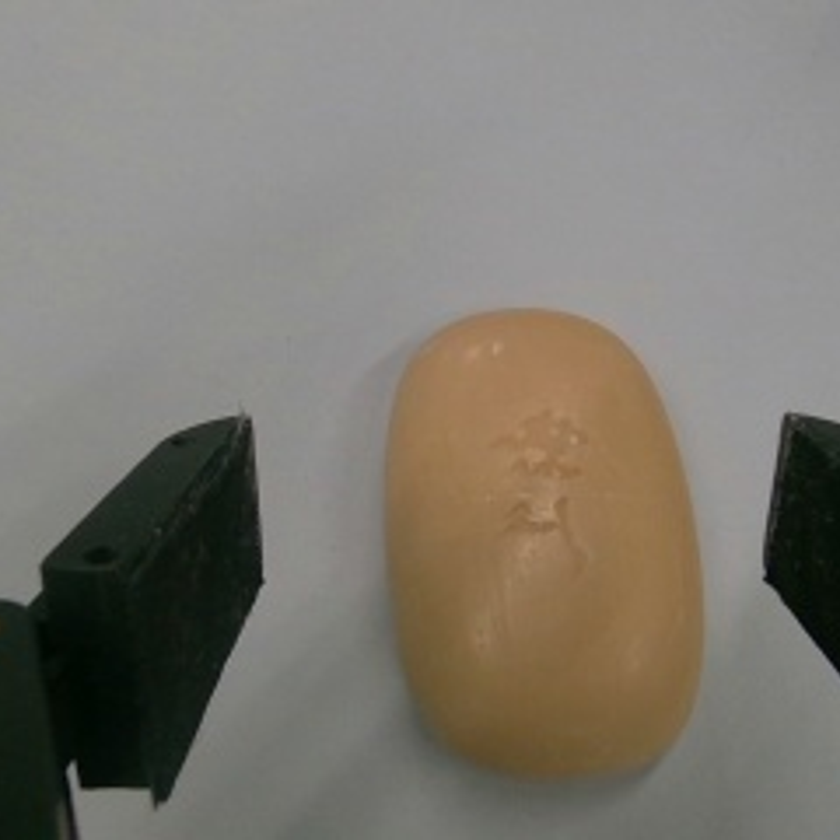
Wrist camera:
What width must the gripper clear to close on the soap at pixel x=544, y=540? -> 5.6 centimetres
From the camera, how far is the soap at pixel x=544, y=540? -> 12.9 centimetres
